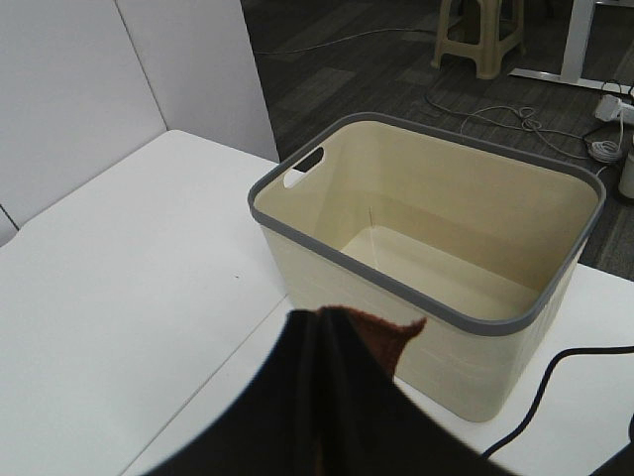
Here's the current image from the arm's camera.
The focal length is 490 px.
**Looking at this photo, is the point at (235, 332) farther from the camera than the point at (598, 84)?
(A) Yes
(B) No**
B

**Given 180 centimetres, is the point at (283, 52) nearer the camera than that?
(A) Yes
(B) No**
B

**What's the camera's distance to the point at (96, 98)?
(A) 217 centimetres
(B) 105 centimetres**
B

